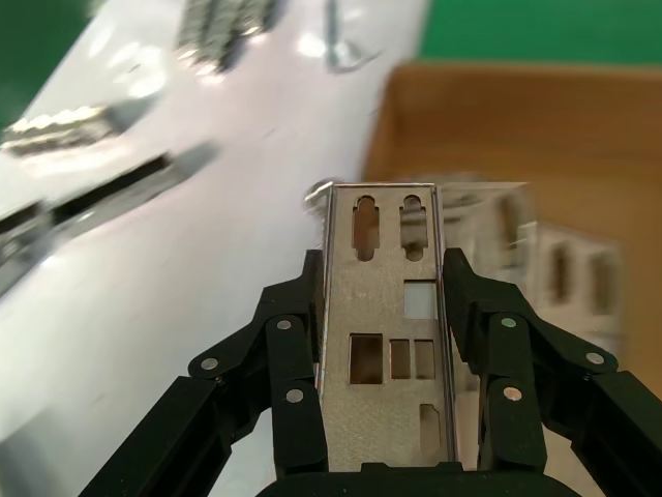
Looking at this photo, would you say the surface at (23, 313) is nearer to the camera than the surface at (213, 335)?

no

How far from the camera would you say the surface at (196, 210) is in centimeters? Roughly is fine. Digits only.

35

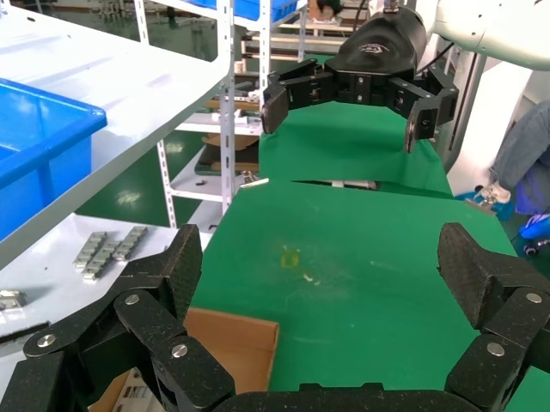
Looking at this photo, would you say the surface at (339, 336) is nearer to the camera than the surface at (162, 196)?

yes

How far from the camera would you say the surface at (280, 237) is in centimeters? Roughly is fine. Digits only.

76

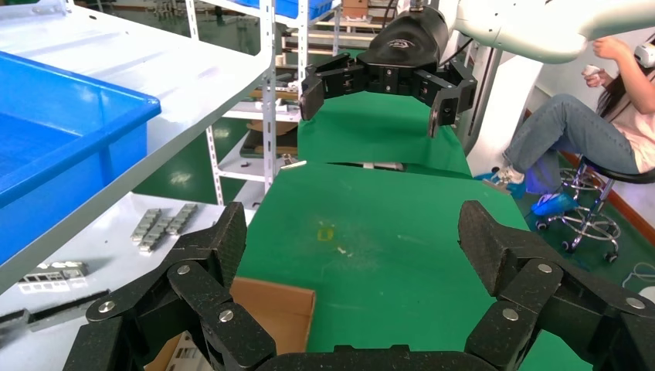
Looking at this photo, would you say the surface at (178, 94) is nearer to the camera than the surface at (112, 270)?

yes

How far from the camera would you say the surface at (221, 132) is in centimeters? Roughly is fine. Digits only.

276

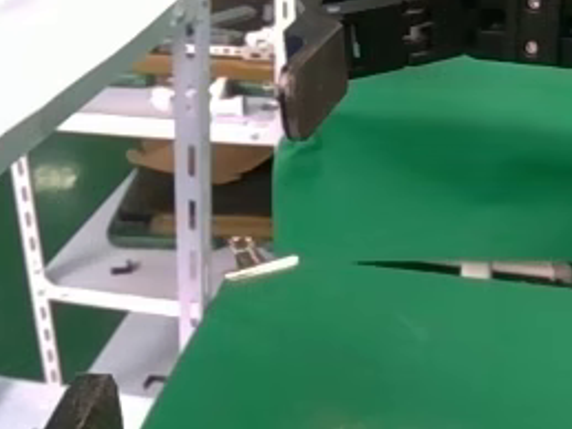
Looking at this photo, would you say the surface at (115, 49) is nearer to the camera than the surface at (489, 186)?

yes

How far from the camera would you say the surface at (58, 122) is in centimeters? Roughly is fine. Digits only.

55

